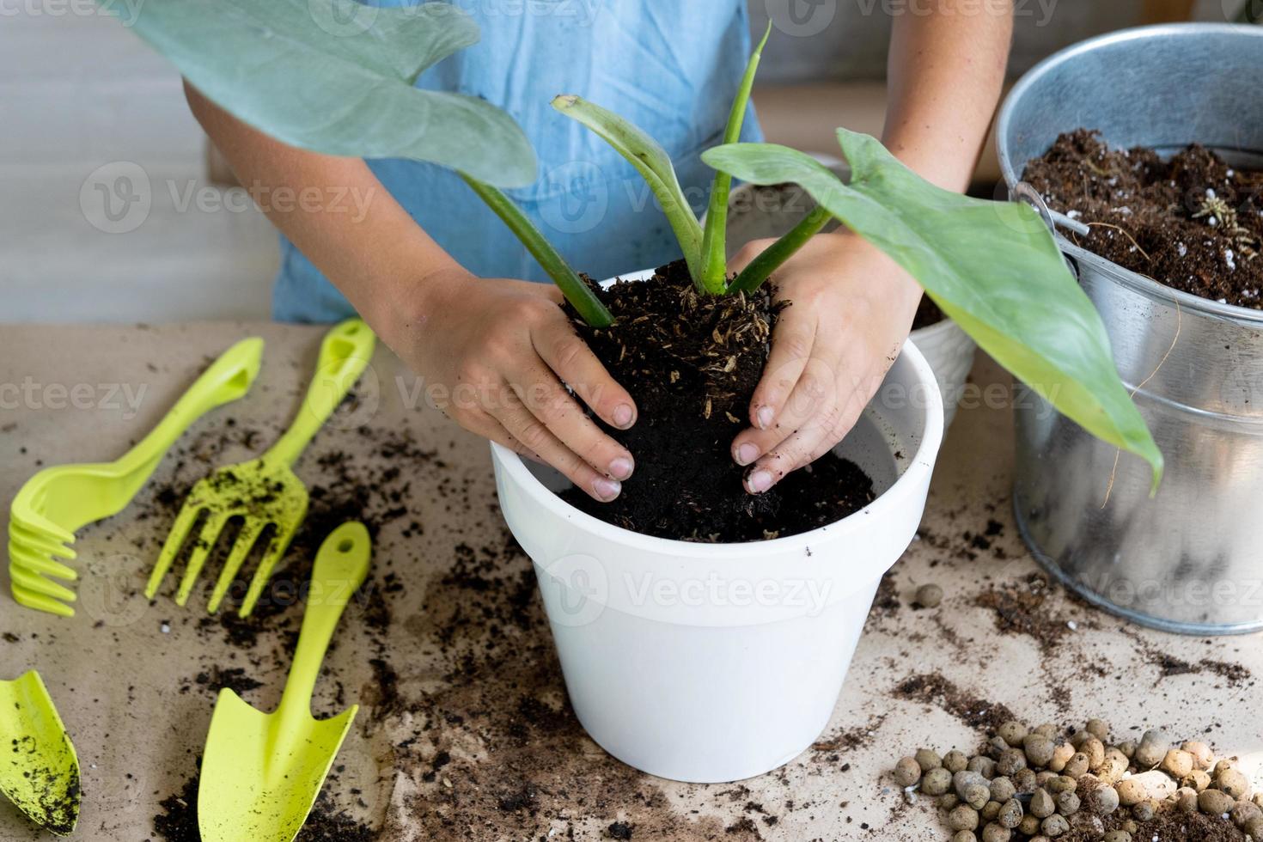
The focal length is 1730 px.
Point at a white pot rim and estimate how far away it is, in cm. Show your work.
Location: (757, 546)
Edge pixels: (545, 508), (931, 462)
Apparent size = √((931 − 545)² + (508 − 462)²) = 389 px
True size ≈ 15.9 cm
Depth = focal length × true size ÷ apparent size = 1730 × 15.9 ÷ 389 = 70.7 cm
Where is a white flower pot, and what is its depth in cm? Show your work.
Location: (723, 604)
Edge pixels: (571, 691), (927, 486)
Apparent size = √((927 − 571)² + (691 − 486)²) = 411 px
True size ≈ 17.6 cm
Depth = focal length × true size ÷ apparent size = 1730 × 17.6 ÷ 411 = 74.1 cm
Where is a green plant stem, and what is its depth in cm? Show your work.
Location: (724, 187)
Edge pixels: (706, 290), (769, 23)
Apparent size = √((769 − 706)² + (290 − 23)²) = 274 px
True size ≈ 10.7 cm
Depth = focal length × true size ÷ apparent size = 1730 × 10.7 ÷ 274 = 67.6 cm
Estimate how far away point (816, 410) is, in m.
0.698
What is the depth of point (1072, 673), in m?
0.864
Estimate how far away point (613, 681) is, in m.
0.773
